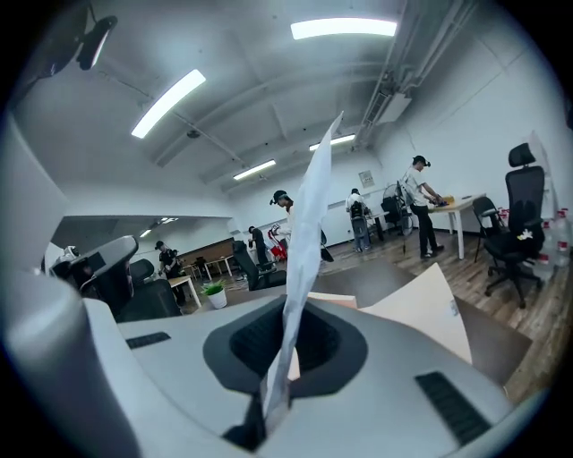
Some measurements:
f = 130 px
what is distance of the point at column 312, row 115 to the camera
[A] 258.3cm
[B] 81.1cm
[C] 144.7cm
[A] 258.3cm
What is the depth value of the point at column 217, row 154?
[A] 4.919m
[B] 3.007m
[B] 3.007m
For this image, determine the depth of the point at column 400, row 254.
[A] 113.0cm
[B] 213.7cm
[B] 213.7cm
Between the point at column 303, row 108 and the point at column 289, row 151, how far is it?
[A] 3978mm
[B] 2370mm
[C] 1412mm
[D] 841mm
[C] 1412mm
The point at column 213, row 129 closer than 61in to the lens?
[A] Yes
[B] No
[B] No
